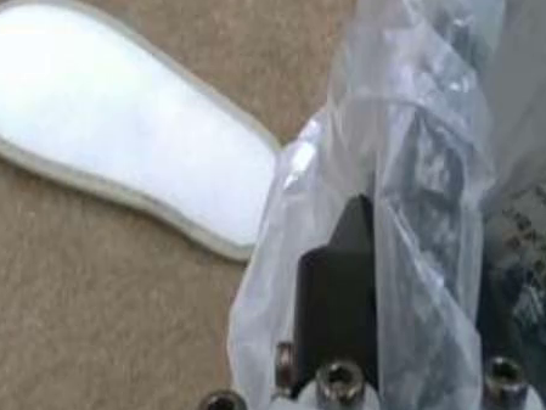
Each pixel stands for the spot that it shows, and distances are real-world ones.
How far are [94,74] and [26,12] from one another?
70 millimetres

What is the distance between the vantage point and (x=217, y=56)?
0.507 m

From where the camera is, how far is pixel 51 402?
0.385m

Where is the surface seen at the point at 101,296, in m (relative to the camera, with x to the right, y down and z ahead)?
(-0.116, 0.047, 0.415)

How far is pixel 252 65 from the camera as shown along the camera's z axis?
0.507 m

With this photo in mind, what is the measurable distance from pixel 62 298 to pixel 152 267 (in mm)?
61

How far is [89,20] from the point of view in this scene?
0.475m

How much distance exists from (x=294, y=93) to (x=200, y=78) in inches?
3.08

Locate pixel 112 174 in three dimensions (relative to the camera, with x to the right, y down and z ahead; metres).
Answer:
(-0.113, -0.016, 0.434)

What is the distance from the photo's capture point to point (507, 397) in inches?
3.75

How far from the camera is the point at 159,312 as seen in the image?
0.414m

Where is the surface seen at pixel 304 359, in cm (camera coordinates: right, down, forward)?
(0.6, 2.1, 10.7)

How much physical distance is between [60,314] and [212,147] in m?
0.136

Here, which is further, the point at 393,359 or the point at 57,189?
the point at 57,189

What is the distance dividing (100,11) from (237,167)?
0.477 feet

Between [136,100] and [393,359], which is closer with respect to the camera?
[393,359]

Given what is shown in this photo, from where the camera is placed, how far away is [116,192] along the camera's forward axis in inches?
17.11

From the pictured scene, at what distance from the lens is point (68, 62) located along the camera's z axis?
0.460 meters

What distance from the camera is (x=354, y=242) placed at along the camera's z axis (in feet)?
0.412
